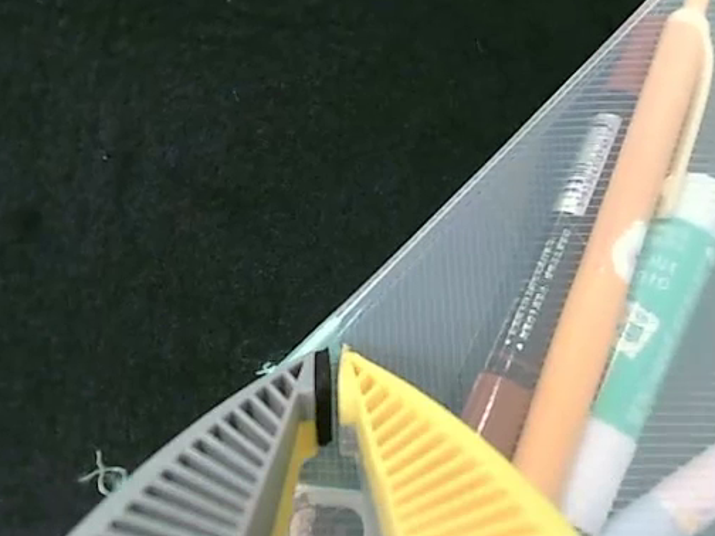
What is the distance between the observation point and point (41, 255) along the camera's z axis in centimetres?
14.2

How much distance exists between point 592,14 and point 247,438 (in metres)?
0.13

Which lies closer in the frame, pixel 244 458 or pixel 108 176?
pixel 244 458

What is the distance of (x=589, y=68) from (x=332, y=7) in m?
0.06

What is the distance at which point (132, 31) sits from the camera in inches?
5.93

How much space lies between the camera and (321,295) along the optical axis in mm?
143

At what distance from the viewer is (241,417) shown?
0.367 feet

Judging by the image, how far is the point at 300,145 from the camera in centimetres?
14.8

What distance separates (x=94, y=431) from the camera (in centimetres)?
13.7

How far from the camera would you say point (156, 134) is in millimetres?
147

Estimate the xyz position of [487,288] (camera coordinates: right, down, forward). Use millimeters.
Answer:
(29, 5, 144)

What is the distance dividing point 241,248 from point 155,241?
1.9cm

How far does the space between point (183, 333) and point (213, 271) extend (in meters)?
0.01

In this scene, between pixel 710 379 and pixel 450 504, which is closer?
pixel 450 504

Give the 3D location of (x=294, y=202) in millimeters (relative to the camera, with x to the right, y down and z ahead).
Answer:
(-14, -15, 146)

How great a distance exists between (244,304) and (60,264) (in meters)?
0.04

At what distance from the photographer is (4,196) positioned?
144 millimetres

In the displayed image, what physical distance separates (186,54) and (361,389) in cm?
8.8

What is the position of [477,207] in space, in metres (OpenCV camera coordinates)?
(0.027, -0.014, 0.147)

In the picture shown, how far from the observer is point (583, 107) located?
0.15m
